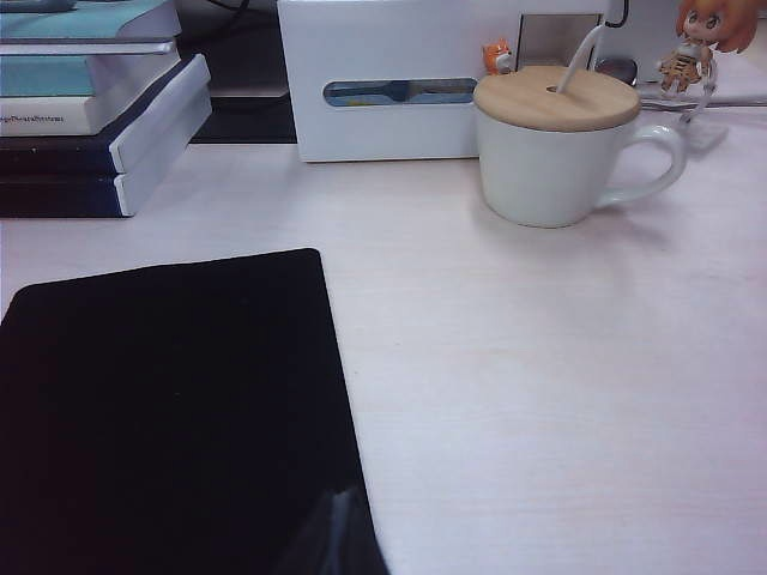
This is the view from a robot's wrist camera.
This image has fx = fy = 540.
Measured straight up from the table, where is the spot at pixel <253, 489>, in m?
~0.000 meters
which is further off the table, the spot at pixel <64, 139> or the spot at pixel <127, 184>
The spot at pixel <64, 139>
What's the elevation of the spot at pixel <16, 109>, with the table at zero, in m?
~0.068 meters
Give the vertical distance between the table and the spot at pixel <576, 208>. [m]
~0.017 meters
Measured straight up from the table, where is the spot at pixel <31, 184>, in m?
~0.025 meters
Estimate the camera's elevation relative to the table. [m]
~0.205 meters
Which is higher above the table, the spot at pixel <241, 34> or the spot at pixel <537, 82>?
The spot at pixel <537, 82>
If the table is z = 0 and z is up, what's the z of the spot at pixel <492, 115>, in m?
~0.074 meters
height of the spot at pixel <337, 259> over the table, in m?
~0.000 meters
